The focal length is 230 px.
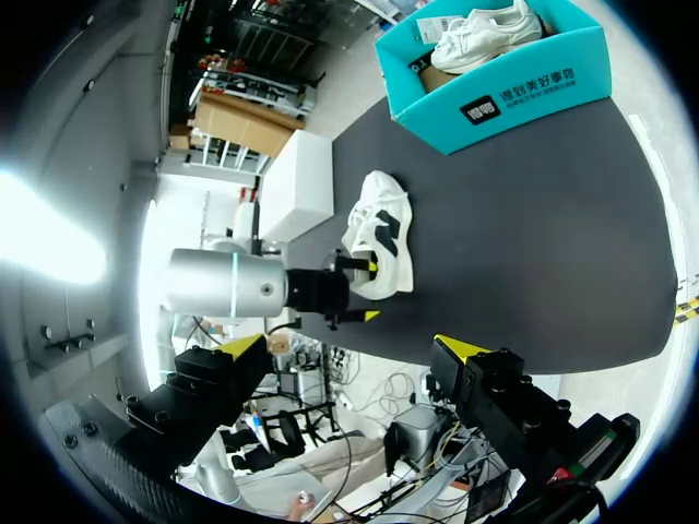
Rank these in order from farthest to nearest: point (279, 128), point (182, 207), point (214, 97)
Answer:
point (182, 207) > point (279, 128) > point (214, 97)

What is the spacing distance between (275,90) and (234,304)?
371.0 cm

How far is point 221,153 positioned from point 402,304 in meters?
5.36

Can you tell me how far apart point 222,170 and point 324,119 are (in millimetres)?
3140

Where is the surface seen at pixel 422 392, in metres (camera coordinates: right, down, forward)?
(0.392, 0.749, 1.085)

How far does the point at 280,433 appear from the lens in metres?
2.48

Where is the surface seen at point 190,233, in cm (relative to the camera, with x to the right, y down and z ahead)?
(-327.5, -50.0, 387.3)

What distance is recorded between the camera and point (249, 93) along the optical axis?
248.8cm

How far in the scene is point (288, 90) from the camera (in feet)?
9.44

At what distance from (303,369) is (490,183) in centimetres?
208.0

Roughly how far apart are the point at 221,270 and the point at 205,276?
24 mm

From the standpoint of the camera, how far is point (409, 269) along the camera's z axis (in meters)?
0.46

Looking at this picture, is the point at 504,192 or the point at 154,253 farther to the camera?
the point at 154,253

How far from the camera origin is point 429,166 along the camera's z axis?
0.44 metres

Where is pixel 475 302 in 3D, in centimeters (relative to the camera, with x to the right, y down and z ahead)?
(21.0, 7.7, 34.7)

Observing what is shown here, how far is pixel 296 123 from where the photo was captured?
3073 millimetres

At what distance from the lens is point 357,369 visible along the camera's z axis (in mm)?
1730

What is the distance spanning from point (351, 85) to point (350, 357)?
2859 millimetres

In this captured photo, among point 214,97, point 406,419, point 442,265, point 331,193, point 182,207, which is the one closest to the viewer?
point 442,265

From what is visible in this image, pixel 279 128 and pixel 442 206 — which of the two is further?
pixel 279 128

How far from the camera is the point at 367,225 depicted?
0.45m

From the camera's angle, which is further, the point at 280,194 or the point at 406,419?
the point at 406,419

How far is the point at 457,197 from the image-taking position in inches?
15.27
